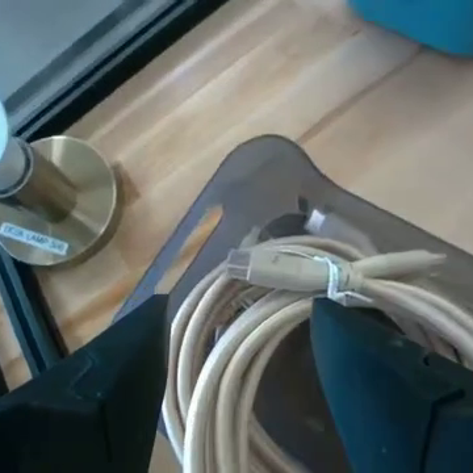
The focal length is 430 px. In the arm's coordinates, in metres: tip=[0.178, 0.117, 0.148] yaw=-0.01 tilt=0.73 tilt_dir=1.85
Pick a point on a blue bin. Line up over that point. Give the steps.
Blue bin: at (471, 28)
Spot straight below the gripper: (271, 342)
Offset right in the image ≈ 0.114 m
Offset up in the image ≈ 0.162 m
Image right, in the arm's axes = (cos(yaw), sin(yaw)) = (cos(-0.01), sin(-0.01)) = (1.000, -0.010)
Image up, in the arm's axes = (-sin(yaw), cos(yaw)) = (0.010, 1.000)
Move = offset right × image right + offset up × image up = 0.114 × (1.000, -0.010) + 0.162 × (0.010, 1.000) = (0.116, 0.161) m
Target = tip + move = (0.178, 0.117) + (0.116, 0.161) = (0.294, 0.278) m
Length of the move = √(0.116² + 0.161²) = 0.198 m
Lined up to begin with (within 0.02 m)? 0.198 ≥ 0.02, so no
